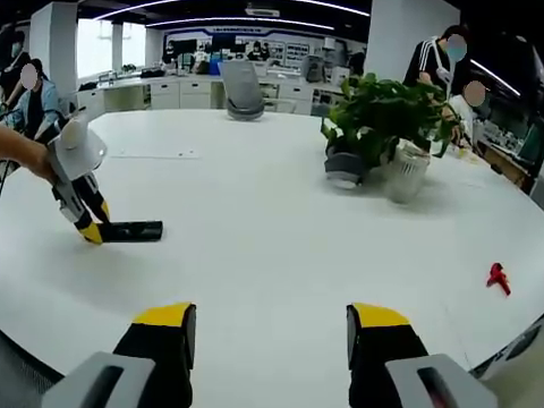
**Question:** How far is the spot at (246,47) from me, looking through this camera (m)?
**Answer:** Close to 4.285 meters.

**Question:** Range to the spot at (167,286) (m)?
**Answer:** It's 0.286 meters away.

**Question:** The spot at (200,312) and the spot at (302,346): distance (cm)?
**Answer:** Looks like 12.8 centimeters.

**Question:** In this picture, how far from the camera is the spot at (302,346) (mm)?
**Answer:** Its depth is about 239 millimeters.

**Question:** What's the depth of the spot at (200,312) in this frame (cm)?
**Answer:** Maybe 26.3 centimeters.

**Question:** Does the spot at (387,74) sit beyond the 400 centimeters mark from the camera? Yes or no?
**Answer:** no

